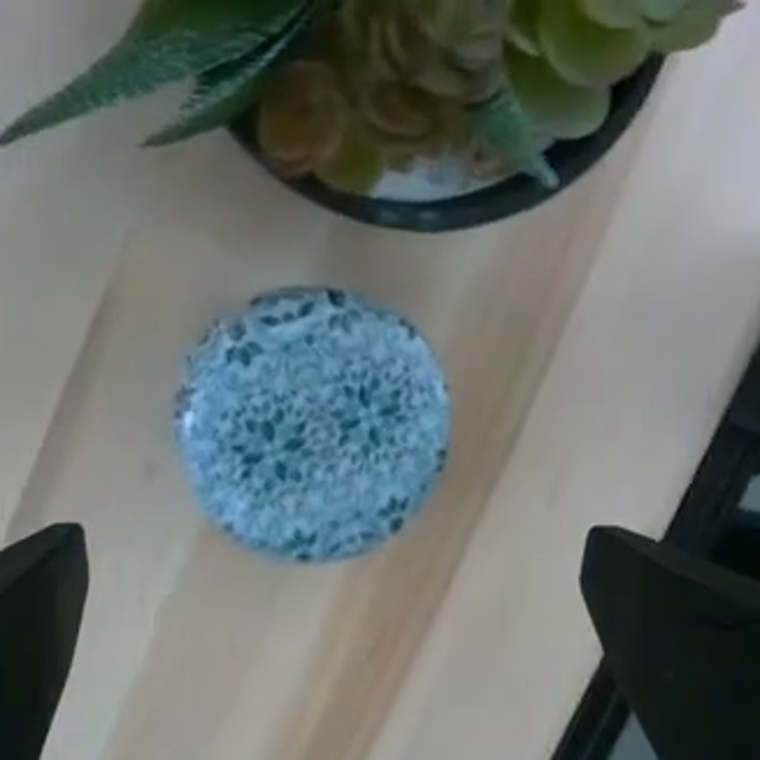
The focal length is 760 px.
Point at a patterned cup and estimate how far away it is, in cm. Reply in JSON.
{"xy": [314, 419], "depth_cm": 16.2}
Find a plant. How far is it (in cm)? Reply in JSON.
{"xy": [438, 84], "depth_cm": 12.2}
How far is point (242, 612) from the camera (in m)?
0.207
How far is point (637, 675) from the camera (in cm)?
9.4
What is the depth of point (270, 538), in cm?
16.7
